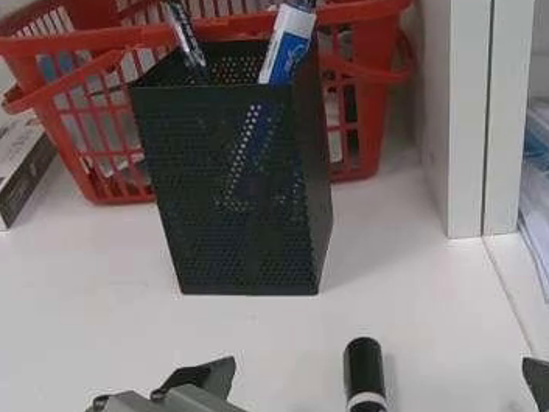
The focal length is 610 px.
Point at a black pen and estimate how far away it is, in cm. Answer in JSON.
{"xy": [361, 380], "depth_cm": 23.4}
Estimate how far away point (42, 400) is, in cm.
25.8
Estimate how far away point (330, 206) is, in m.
0.35
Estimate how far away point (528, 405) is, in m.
0.23
